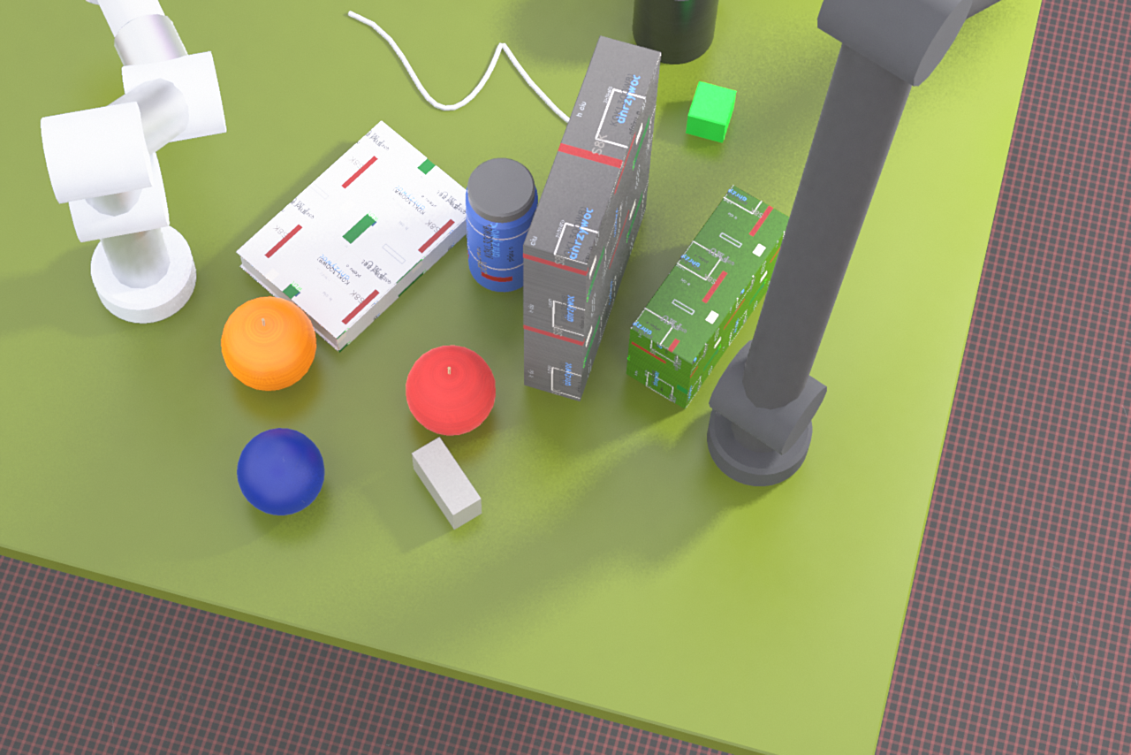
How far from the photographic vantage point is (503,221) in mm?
1885

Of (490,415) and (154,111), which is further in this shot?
(490,415)

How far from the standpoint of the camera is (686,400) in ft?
6.380

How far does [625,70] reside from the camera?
179.4cm

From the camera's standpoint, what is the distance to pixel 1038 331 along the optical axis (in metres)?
2.809

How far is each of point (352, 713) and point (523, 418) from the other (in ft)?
2.485

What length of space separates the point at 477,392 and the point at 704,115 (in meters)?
0.360

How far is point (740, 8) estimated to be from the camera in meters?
2.138

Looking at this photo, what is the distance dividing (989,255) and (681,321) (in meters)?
1.066

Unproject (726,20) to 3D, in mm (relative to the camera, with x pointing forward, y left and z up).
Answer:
(2132, -155, 343)

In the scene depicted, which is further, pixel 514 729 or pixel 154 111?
pixel 514 729

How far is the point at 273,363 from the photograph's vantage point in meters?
1.905

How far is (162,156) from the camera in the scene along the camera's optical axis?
2.061 metres

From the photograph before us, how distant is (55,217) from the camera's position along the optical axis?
203.3cm

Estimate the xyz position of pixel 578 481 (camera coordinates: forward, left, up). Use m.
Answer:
(1.932, -0.011, -0.091)

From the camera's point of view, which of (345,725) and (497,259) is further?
(345,725)

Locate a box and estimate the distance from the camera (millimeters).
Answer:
[706, 297], 1901 millimeters

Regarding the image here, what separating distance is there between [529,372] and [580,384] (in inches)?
1.87
